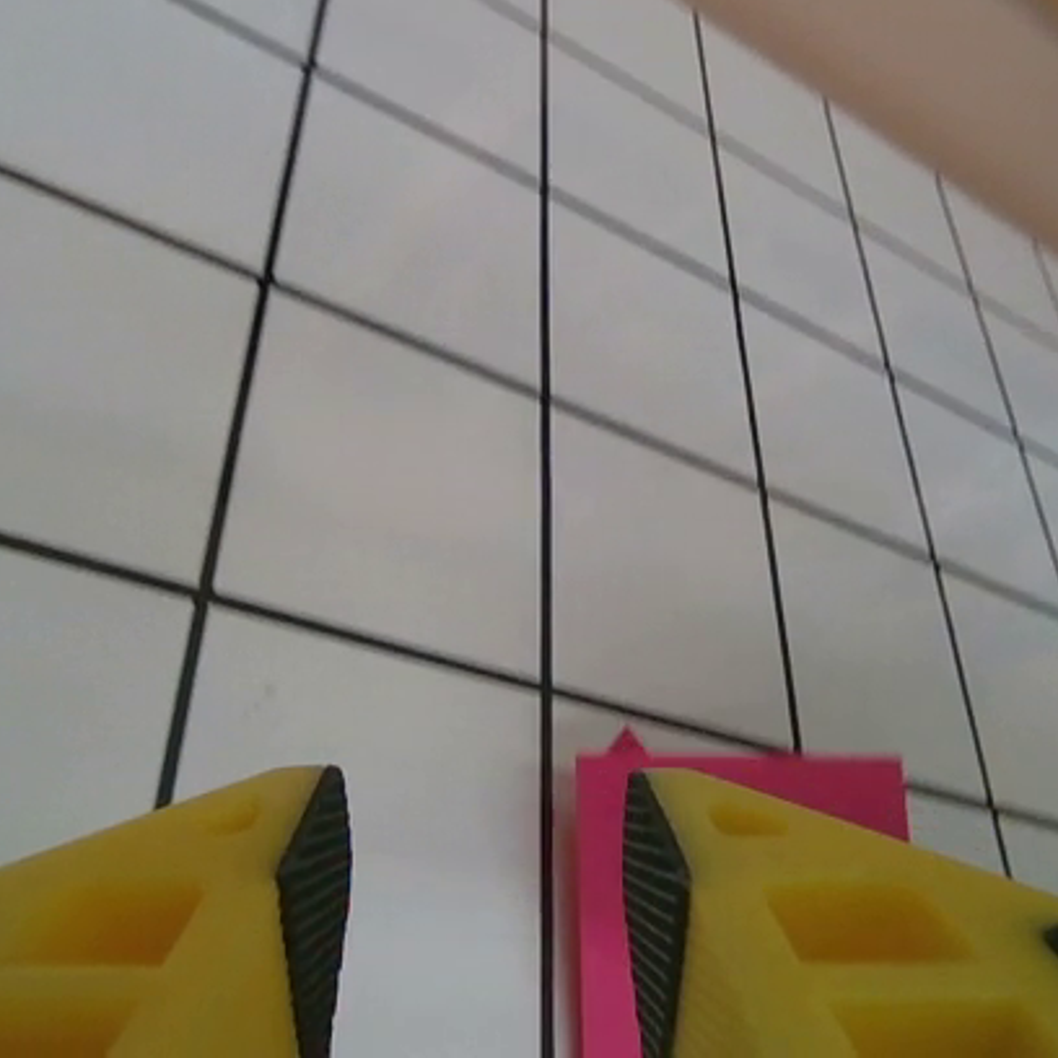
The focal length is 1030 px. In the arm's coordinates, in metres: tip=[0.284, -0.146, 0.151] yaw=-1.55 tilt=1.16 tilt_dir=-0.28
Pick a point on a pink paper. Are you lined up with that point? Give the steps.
Pink paper: at (859, 792)
Spot straight below the gripper: (60, 981)
Offset right in the image ~ 0.189 m
Offset up in the image ~ 0.055 m
Image right, in the arm's axes = (cos(yaw), sin(yaw)) = (cos(-1.55), sin(-1.55)) = (0.021, -1.000)
Image up, in the arm's axes = (-sin(yaw), cos(yaw)) = (1.000, 0.021)
Move = offset right * image right + offset up * image up = 0.189 * (0.021, -1.000) + 0.055 * (1.000, 0.021) = (0.059, -0.188) m
New position = tip + move = (0.284, -0.146) + (0.059, -0.188) = (0.343, -0.334) m
Distance to move = sqrt(0.059**2 + (-0.188)**2) = 0.197 m
Lined up (within 0.02 m)? 0.197 >= 0.02, so no
